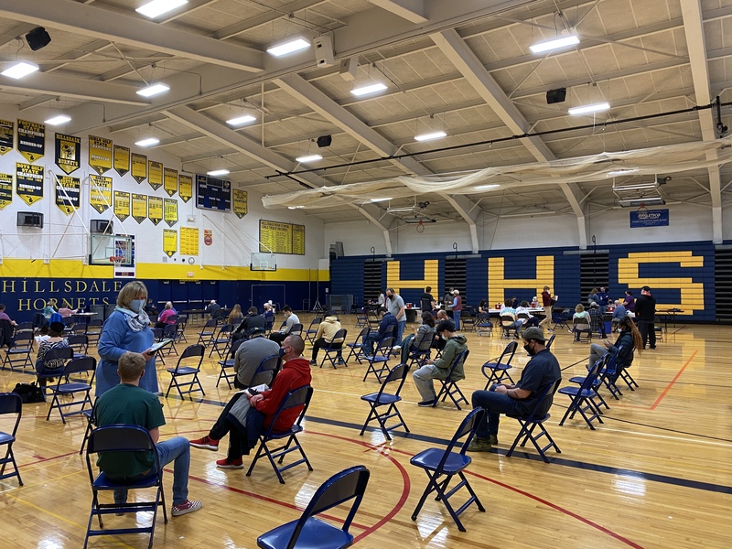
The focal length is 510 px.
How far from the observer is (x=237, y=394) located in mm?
4496

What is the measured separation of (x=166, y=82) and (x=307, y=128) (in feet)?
15.5

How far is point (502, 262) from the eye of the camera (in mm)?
23859

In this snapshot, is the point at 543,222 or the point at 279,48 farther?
the point at 543,222

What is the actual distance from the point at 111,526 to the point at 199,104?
15350 mm

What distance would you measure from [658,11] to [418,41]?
499 centimetres

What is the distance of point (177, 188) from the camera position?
21500mm

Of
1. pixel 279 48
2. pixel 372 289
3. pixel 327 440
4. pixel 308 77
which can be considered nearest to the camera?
pixel 327 440

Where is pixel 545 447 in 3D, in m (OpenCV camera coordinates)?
(1.81, 1.74, 5.16)

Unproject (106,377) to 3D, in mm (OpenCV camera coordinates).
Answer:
(-2132, 846, 4227)

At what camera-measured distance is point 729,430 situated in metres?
5.96

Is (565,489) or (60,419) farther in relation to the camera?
(60,419)

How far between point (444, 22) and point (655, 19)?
4732 mm

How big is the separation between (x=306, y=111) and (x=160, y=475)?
1431 cm

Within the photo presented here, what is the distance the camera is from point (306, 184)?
2225cm

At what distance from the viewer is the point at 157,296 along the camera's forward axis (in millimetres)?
20578

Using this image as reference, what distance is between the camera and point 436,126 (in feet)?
54.1

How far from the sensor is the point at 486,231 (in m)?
24.6

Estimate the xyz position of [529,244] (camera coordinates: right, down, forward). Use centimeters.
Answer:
(747, -136, 2350)

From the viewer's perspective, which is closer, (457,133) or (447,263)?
(457,133)

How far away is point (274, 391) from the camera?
4.39 meters

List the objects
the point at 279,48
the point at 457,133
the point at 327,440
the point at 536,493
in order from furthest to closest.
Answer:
the point at 457,133 → the point at 279,48 → the point at 327,440 → the point at 536,493

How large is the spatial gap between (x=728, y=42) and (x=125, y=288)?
1339cm
